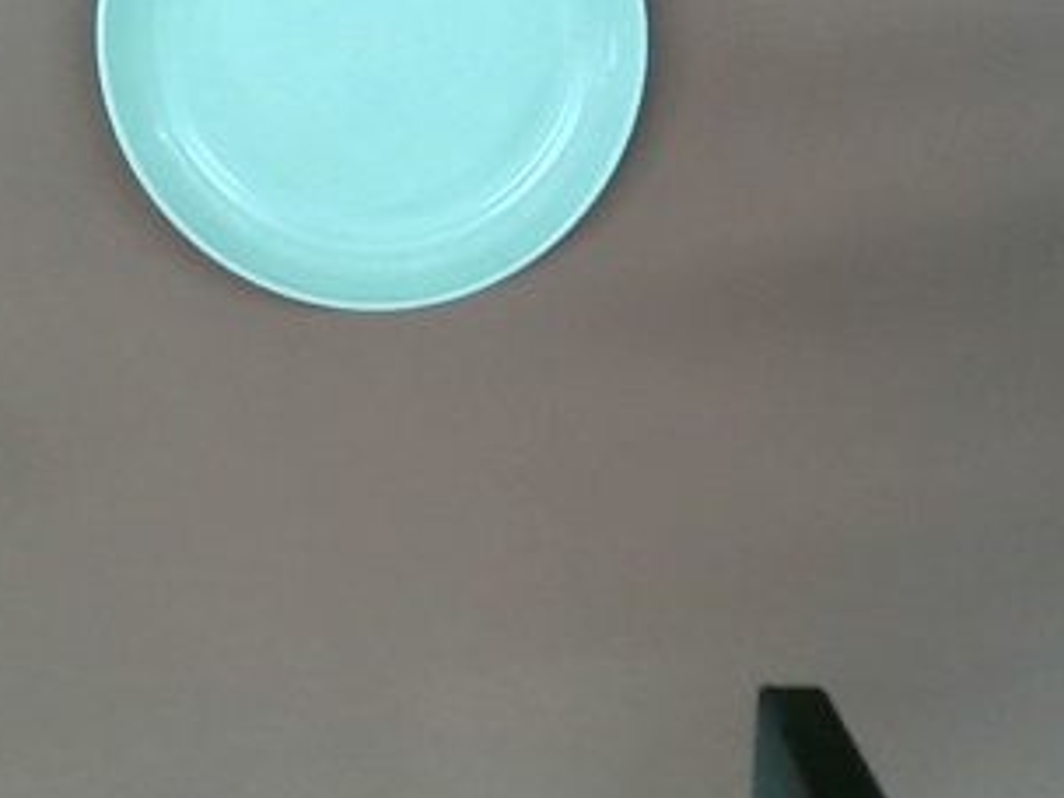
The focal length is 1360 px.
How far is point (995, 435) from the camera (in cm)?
56.4
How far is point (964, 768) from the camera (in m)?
0.609
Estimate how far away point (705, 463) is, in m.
0.565
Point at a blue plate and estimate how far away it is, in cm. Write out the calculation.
Pixel: (369, 43)
Endpoints: (99, 38), (645, 38)
Apparent size = 645 - 99 = 546 px
Real size ~ 19.8 cm
Depth = focal length * real size / apparent size = 1360 * 19.8 / 546 = 49.3 cm
